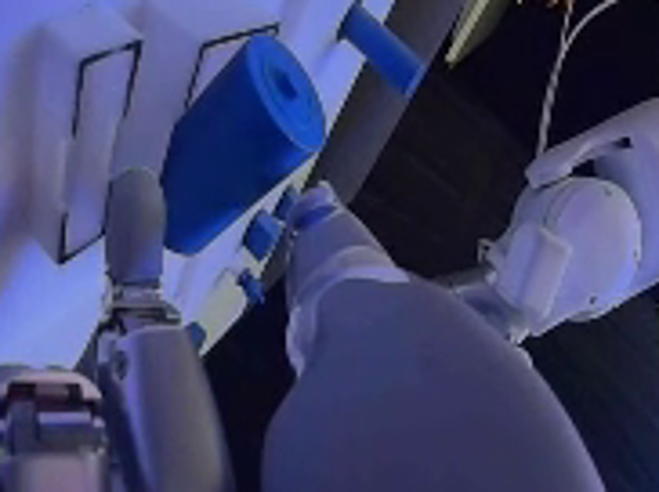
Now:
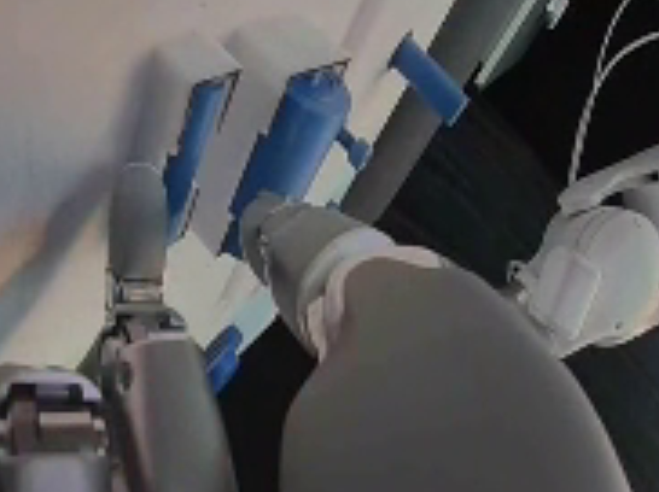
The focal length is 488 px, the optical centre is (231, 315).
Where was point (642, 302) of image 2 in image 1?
[617, 273]
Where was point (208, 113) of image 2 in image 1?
[110, 92]
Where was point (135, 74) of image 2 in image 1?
[22, 52]
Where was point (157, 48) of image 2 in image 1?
[46, 23]
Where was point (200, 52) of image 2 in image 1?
[94, 24]
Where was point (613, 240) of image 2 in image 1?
[583, 211]
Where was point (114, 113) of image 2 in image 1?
[0, 103]
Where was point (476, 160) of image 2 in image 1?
[449, 138]
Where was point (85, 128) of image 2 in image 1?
out of view
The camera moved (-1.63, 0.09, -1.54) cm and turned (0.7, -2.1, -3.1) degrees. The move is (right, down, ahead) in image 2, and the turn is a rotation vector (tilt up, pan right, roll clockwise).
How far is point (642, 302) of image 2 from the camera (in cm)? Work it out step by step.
Match in image 1: (617, 273)
Lens distortion: too large to triangulate
Depth by eye: about 29.4 cm
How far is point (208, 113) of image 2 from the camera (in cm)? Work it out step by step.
Match in image 1: (110, 92)
Lens distortion: too large to triangulate
Depth by eye: about 12.2 cm
